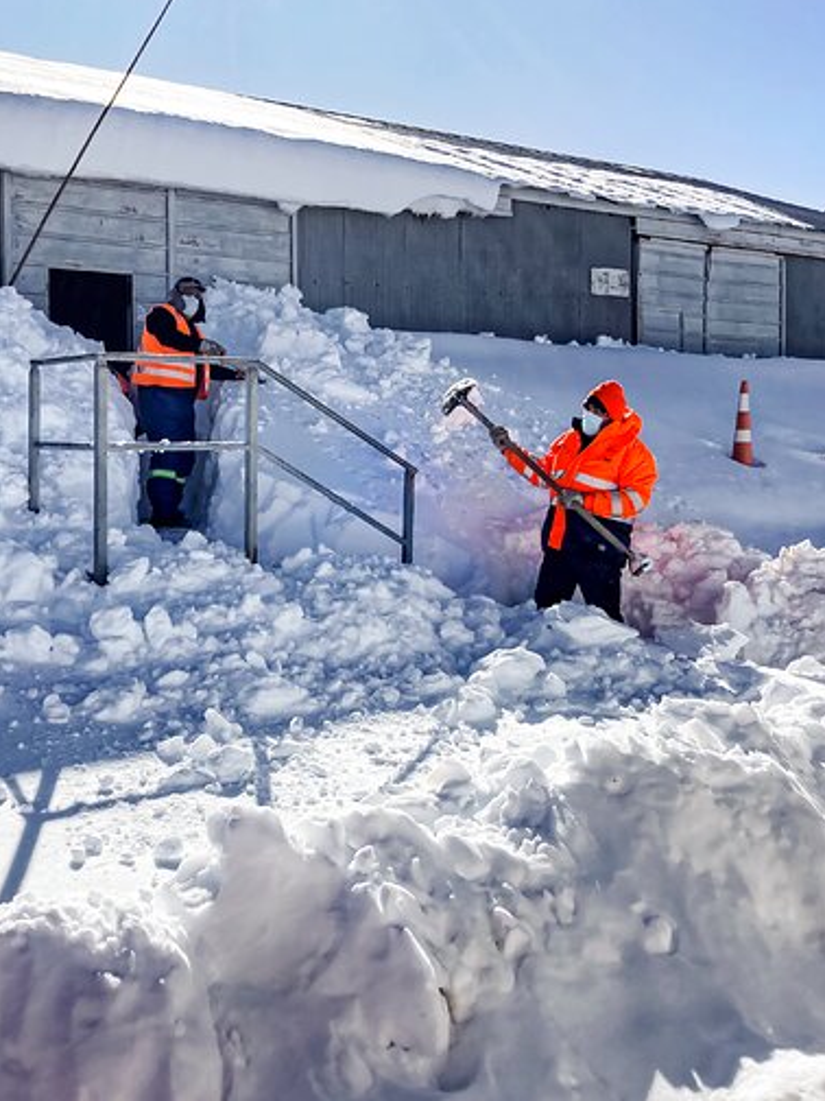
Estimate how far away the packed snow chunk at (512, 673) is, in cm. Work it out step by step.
Edge pixels: (469, 676), (547, 676)
Physical size ≈ 35.1 cm
Apparent size = 547 - 469 = 78 px
Focal length ≈ 1150 px
Depth = focal length * physical size / apparent size = 1150 * 35.1 / 78 = 517.5 cm
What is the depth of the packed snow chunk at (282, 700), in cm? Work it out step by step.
Edge pixels: (240, 700), (314, 700)
Physical size ≈ 31.4 cm
Apparent size = 314 - 240 = 74 px
Depth = focal length * physical size / apparent size = 1150 * 31.4 / 74 = 488.0 cm
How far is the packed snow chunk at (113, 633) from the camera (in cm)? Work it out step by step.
Edge pixels: (89, 633), (143, 633)
Physical size ≈ 24.9 cm
Apparent size = 143 - 89 = 54 px
Depth = focal length * physical size / apparent size = 1150 * 24.9 / 54 = 530.3 cm
